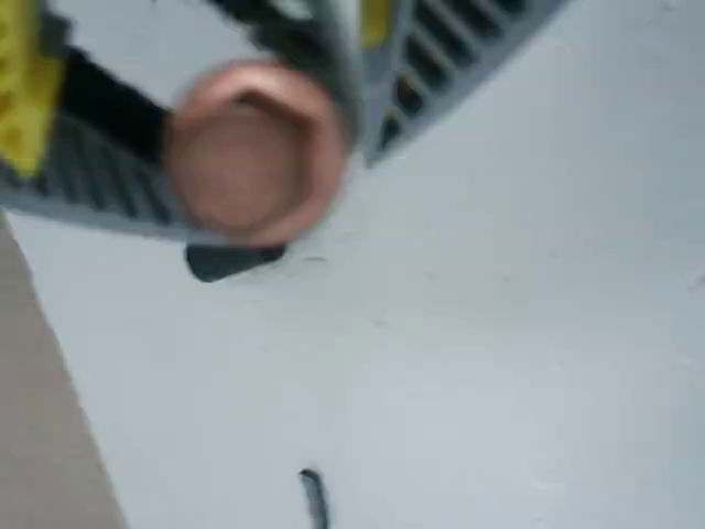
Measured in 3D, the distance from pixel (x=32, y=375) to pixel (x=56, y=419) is 0.9 inches.
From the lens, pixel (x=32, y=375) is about 8.7 inches away.
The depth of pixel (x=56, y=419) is 8.5 inches.
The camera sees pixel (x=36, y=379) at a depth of 8.7 inches.
